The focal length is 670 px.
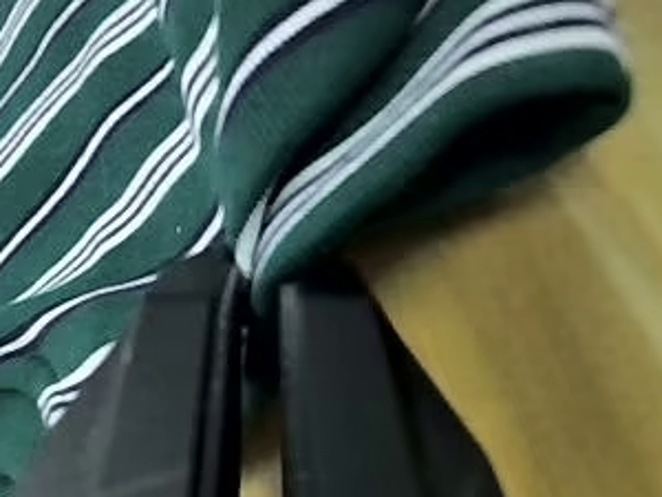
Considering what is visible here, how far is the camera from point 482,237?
8.4 cm

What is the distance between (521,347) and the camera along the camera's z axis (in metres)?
0.085

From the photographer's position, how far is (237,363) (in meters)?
0.074

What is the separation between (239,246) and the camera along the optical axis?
3.27 inches

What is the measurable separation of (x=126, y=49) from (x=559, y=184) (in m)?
0.085

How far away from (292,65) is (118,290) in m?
0.058

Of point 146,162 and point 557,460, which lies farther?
point 146,162

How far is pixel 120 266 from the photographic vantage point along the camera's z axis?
11.8 centimetres

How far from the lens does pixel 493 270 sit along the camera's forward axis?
0.086 metres

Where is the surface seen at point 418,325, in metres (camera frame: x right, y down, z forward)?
(0.011, 0.010, 0.089)

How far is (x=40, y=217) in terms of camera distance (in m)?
0.134

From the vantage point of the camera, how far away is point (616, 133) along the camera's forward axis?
8.0 centimetres

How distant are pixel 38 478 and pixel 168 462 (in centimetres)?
1.2

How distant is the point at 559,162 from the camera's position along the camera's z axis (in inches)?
3.11

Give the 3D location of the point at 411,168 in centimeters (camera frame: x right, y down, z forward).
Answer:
(0.9, -0.9, 8.0)

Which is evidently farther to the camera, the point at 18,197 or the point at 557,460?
the point at 18,197

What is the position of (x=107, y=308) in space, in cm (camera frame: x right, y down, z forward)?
(-4.0, 1.1, 11.6)

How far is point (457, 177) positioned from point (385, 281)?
0.66 inches

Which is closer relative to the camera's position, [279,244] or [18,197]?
[279,244]

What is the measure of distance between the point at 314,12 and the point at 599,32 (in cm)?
3.2
